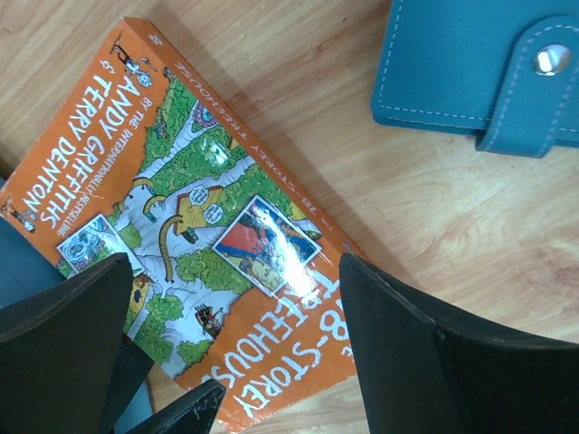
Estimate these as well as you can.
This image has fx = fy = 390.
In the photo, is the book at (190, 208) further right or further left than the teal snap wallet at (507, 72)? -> left
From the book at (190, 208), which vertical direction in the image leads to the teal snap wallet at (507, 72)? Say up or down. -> up
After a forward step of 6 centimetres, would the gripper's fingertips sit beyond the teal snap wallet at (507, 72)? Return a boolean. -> True
